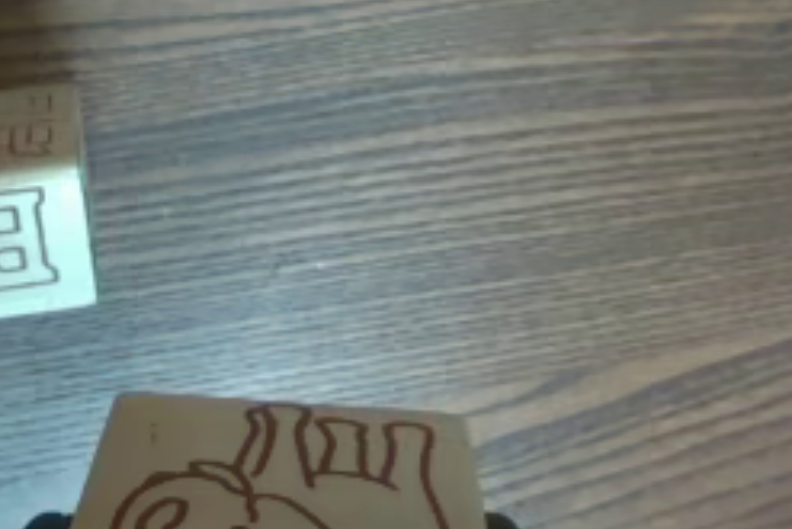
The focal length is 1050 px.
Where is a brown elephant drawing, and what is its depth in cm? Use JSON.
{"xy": [309, 514], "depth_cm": 8.0}
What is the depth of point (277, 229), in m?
0.264
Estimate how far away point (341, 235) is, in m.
0.268
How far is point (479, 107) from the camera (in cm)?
26.2
